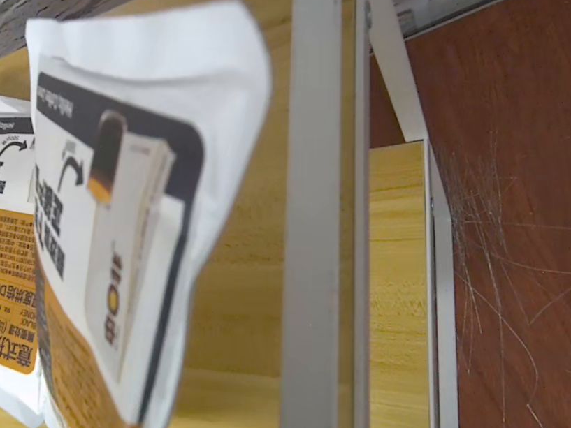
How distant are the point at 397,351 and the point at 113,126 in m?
0.24

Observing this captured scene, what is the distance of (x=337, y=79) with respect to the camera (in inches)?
4.84

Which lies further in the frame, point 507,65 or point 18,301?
point 507,65

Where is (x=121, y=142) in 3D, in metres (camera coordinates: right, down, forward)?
(-0.030, -0.013, 0.084)

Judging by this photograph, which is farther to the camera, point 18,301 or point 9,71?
point 9,71

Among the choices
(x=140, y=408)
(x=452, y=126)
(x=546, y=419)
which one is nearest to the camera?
(x=140, y=408)

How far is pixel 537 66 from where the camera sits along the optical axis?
0.48 m

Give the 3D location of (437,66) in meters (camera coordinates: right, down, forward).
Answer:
(0.127, -0.123, 0.509)

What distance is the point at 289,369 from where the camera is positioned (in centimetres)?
10.5

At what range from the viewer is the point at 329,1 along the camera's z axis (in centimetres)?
13.0

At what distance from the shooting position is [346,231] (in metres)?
0.12

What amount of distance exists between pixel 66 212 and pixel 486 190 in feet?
1.38

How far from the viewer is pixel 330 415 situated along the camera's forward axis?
0.332ft

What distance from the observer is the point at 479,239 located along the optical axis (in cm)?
45.7

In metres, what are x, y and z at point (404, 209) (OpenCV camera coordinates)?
(0.064, -0.001, 0.315)

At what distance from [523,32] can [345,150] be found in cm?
43.1

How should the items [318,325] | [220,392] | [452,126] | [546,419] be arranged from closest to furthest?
[318,325], [220,392], [546,419], [452,126]

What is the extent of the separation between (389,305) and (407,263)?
0.03 meters

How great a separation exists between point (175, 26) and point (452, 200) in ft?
1.39

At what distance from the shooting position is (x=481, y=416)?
1.374ft

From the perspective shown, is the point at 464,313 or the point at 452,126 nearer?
the point at 464,313

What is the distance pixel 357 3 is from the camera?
0.14 m

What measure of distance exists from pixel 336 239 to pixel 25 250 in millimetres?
121
